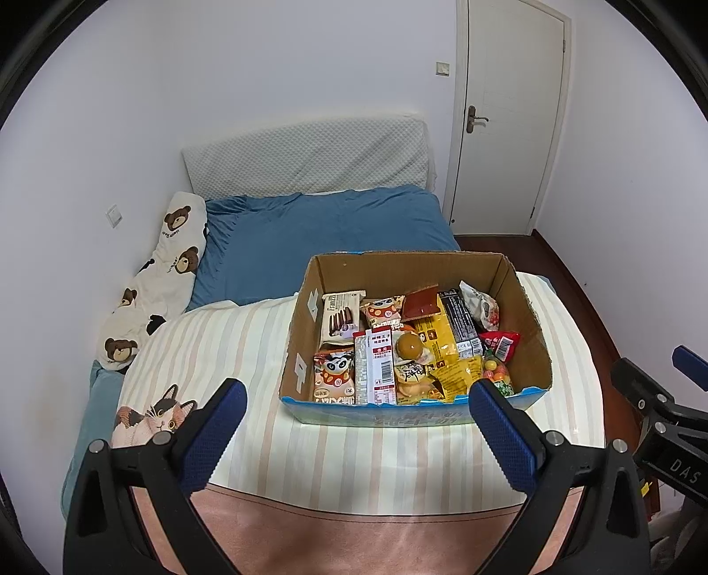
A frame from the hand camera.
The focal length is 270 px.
Prompt: Locate the dozen overlapping snack packets and estimate the distance from the camera (cm). Answer 'N/A' if you can't see it.
Response: (412,350), 39 cm

Prompt: Where in the image do you see the striped cream bedcover, and how far from the camera (in cm)? Answer 'N/A' if you can't see it.
Response: (213,345), 45 cm

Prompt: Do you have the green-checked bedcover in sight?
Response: no

